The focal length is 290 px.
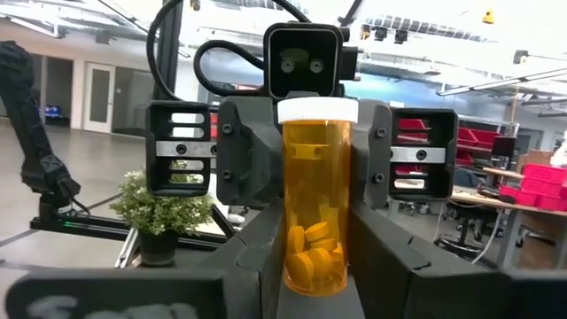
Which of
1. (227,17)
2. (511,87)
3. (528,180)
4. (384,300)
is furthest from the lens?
(511,87)

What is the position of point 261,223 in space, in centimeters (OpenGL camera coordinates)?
(-0.7, -1.8, -8.2)

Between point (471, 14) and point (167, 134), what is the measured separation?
191.77 inches

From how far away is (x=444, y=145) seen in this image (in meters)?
0.170

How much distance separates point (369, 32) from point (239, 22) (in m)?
2.082

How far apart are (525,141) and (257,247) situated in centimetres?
631.4

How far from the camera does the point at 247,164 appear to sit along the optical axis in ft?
0.506

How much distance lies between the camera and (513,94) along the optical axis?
497.2 centimetres

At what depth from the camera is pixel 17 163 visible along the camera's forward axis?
13.254ft

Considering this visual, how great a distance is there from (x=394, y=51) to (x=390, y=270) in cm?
537.4

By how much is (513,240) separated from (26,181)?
12.291 feet

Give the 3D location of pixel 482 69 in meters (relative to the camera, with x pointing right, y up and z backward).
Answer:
(3.350, 1.551, -4.824)

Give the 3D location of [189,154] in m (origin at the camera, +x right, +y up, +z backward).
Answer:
(-0.056, 0.004, -0.169)

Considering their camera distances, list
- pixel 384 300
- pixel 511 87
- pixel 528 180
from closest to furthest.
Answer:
1. pixel 384 300
2. pixel 528 180
3. pixel 511 87

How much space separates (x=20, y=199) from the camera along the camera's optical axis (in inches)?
112.66

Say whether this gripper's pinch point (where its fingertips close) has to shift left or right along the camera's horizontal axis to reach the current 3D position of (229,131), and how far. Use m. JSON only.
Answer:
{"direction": "left", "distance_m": 0.040}

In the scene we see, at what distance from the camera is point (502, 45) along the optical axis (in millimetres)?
4314

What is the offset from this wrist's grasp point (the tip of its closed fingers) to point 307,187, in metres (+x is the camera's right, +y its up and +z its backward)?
(-0.003, 0.010, 0.013)

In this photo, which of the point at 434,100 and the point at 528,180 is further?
the point at 434,100

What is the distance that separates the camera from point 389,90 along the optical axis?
199.34 inches

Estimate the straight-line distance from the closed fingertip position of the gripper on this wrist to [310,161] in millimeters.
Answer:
23

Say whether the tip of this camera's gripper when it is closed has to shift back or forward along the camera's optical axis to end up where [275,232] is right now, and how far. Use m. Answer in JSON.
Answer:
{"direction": "back", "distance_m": 0.033}

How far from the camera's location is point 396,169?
0.177m

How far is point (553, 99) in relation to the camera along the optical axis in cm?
477.4

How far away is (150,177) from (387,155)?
136 millimetres

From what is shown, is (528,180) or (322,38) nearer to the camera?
(322,38)

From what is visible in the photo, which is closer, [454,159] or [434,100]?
[454,159]
